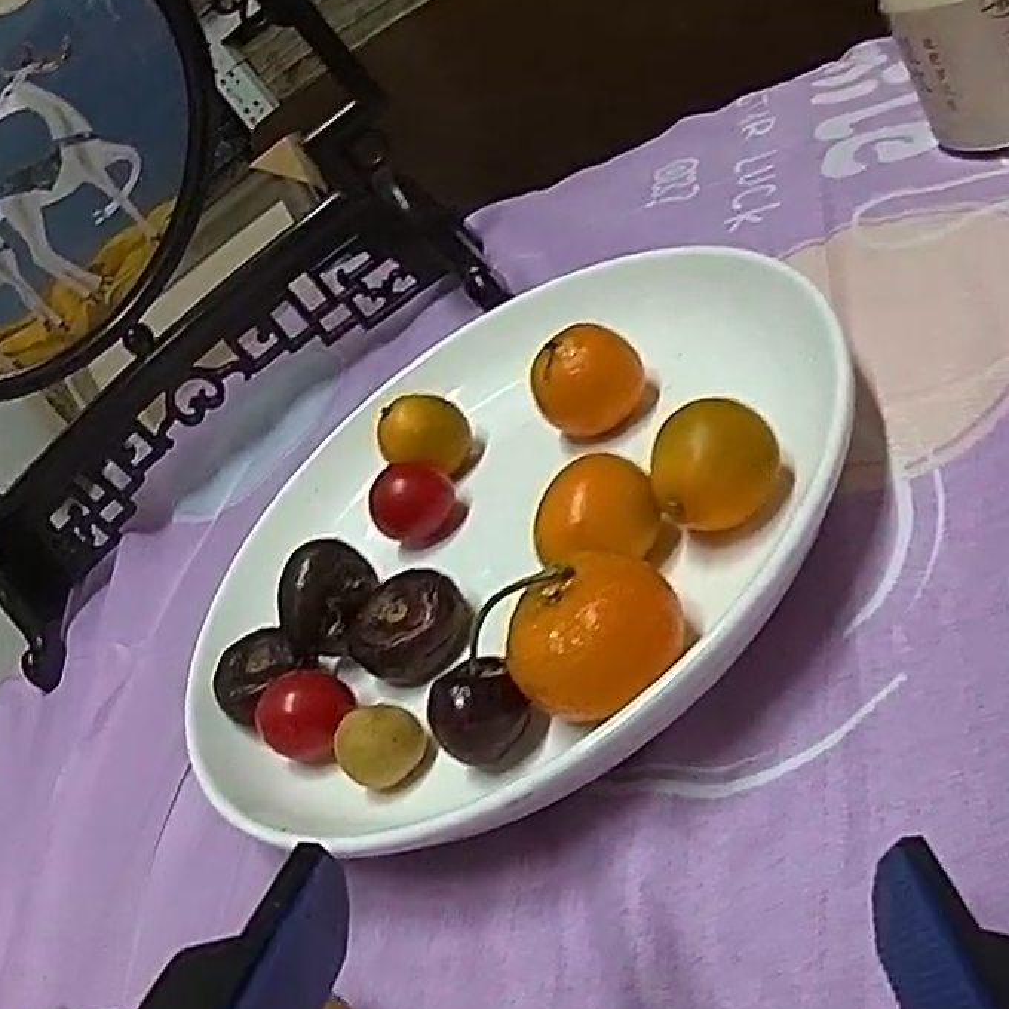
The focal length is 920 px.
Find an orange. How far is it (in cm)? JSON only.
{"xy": [583, 377], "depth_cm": 30.3}
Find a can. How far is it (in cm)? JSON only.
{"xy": [954, 2], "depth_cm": 28.1}
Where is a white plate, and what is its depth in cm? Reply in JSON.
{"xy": [741, 324], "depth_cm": 30.2}
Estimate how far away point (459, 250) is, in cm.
47.0
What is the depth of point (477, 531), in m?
0.328
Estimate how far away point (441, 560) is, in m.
0.329
